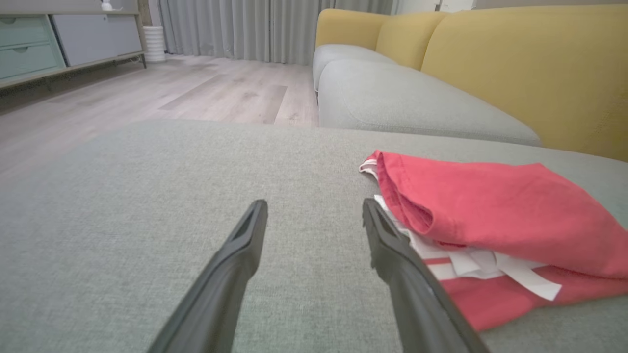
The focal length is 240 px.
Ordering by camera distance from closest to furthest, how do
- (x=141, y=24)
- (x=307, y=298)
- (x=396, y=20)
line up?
(x=307, y=298), (x=396, y=20), (x=141, y=24)

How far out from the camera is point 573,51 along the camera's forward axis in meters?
0.59

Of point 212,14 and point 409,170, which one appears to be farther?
point 212,14

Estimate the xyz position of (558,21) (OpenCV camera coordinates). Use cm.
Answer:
(71.7, -48.5, 64.9)

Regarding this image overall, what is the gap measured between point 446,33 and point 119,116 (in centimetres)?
181.2

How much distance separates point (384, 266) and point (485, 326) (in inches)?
4.33

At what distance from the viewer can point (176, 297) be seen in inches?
5.84

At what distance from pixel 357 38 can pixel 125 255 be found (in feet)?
9.05

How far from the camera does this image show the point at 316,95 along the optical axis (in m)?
1.93

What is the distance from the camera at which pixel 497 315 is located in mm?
144

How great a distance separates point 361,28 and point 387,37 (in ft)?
1.28

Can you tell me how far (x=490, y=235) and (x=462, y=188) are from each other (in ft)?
0.17

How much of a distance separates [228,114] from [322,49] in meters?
1.14

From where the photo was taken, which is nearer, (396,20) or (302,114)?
(302,114)

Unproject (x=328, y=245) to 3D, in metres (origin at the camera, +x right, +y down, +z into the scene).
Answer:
(0.012, 0.046, 0.187)

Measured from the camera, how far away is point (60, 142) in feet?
3.31

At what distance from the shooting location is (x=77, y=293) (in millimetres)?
144

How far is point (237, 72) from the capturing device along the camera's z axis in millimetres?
2497

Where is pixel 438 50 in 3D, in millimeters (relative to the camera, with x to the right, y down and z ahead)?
(679, -745, 1283)

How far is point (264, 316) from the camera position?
143 mm

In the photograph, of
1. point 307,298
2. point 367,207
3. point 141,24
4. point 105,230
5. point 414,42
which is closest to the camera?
point 367,207

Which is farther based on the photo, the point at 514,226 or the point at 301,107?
the point at 301,107

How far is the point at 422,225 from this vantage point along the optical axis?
0.17 meters
